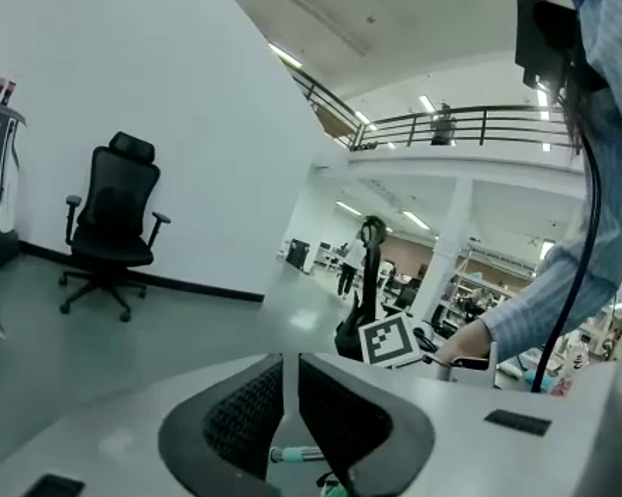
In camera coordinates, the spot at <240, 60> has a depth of 1.47 meters.
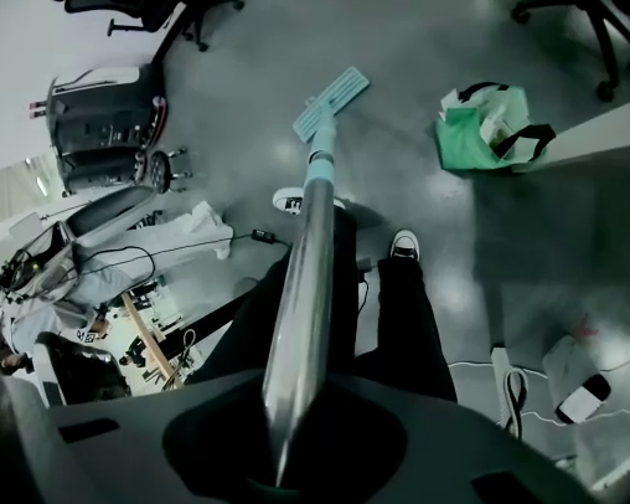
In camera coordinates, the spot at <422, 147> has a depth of 0.59 meters.
